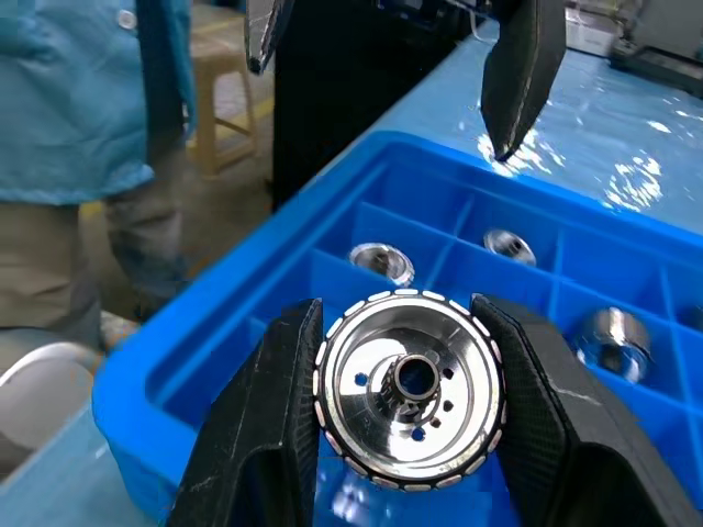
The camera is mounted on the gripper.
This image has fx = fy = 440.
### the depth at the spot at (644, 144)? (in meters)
0.486 meters from the camera.

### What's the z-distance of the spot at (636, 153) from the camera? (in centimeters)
It's 46.1 centimeters away.

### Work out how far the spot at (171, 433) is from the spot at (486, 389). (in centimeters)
Approximately 7.8 centimeters.

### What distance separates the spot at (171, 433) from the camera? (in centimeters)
10.8 centimeters, roughly.

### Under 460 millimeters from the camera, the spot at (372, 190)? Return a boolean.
True

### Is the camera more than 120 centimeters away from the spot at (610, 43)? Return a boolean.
False

